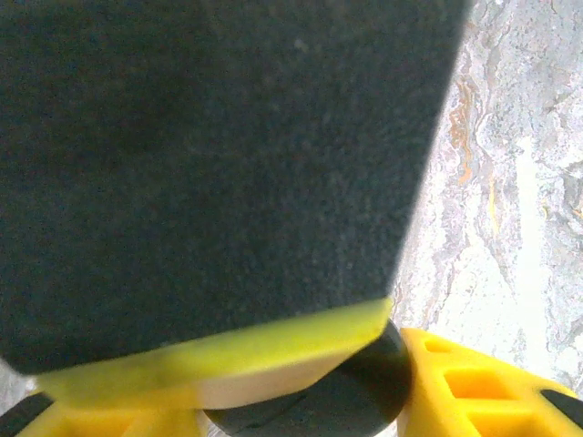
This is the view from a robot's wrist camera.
Input: Estimate how far from the lens point column 533, row 22 is.
Output: It's roughly 9.9 inches from the lens.
Input: Estimate how far from the lens point column 367, row 394 is.
Output: It's roughly 2.8 inches from the lens.
Input: Estimate how far from the lens point column 465, row 236 is.
Output: It's roughly 9.3 inches from the lens.
Input: Estimate how far from the lens point column 192, row 337 is.
Output: It's roughly 1.4 inches from the lens.
